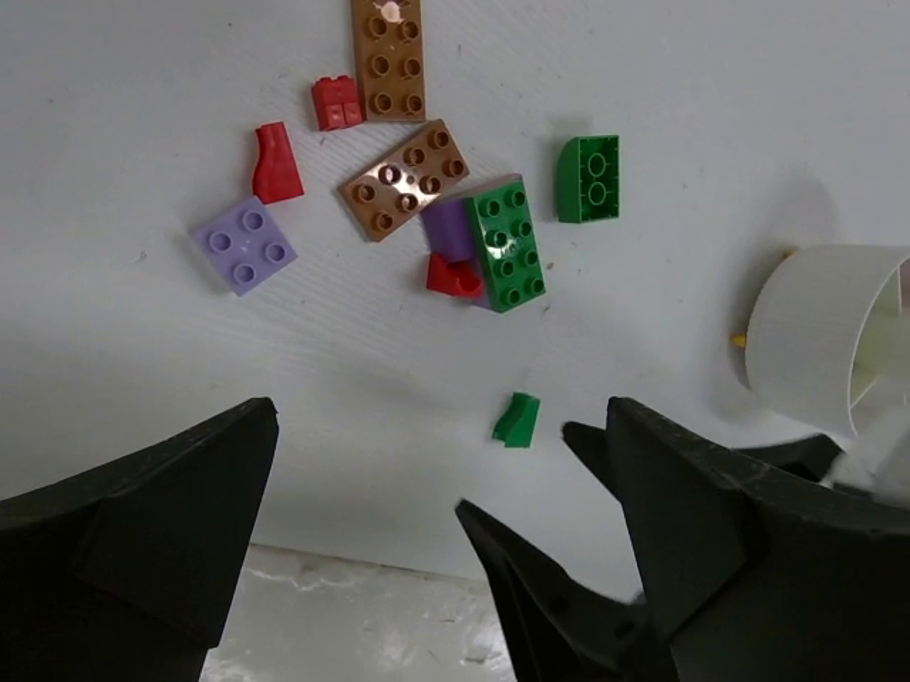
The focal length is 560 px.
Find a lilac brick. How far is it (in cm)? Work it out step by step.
Location: (245, 245)
Edge pixels: (223, 215), (266, 278)
Apparent span = √((266 - 223)² + (278 - 215)²) = 76 px
Physical span ≈ 3.0 cm
Distance from the camera = focal length · physical span / apparent span = 560 · 3.0 / 76 = 22.1 cm
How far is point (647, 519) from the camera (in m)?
0.119
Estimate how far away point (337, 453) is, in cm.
30.0
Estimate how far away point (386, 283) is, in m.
0.291
